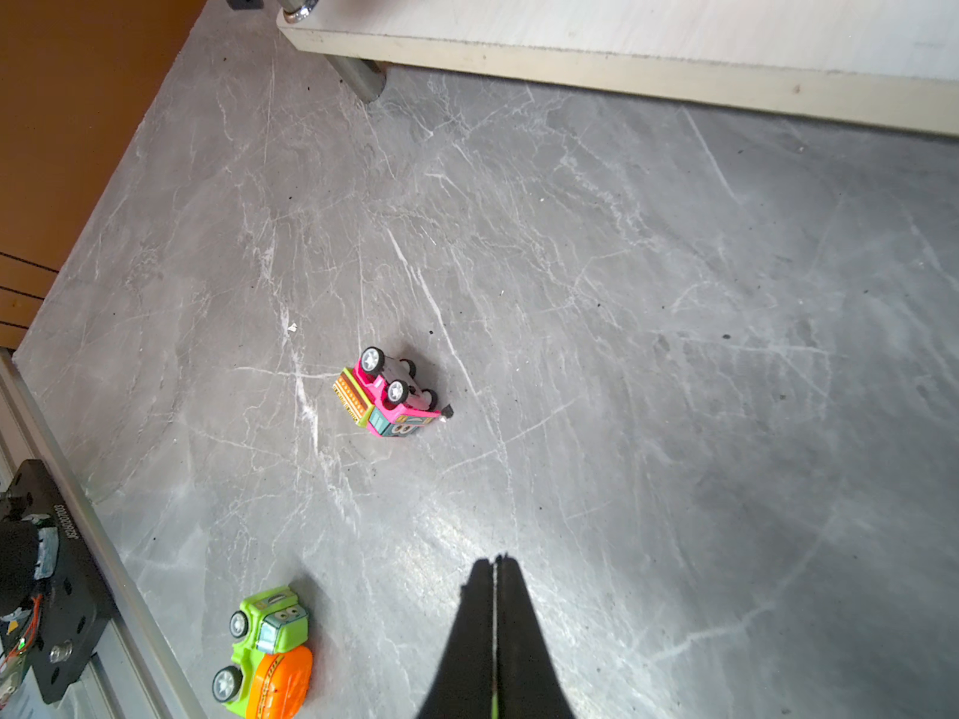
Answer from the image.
In my own camera frame, to point at the green-orange car at x=267, y=653 I have to go down.
The straight-line distance between the gripper tips and the pink car at x=388, y=396 is 4.5 inches.
The green-orange car at x=267, y=653 lies to the gripper's left.
